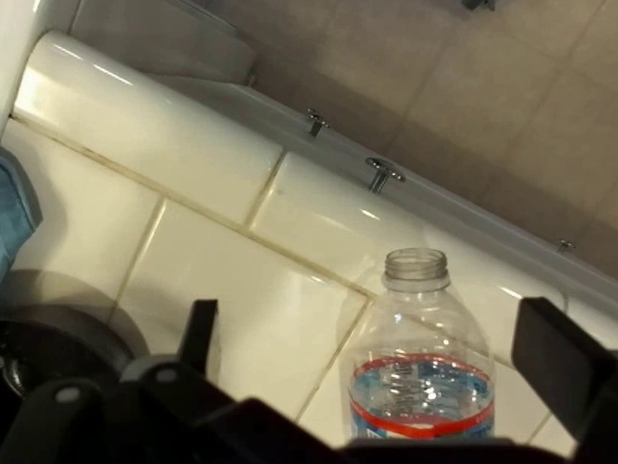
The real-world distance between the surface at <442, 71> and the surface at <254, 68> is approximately 0.38 meters.
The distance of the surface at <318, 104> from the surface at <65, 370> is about 0.97 meters.
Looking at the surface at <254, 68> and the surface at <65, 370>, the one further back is the surface at <254, 68>.
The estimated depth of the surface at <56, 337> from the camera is 0.27 meters.
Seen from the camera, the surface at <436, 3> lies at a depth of 1.13 meters.
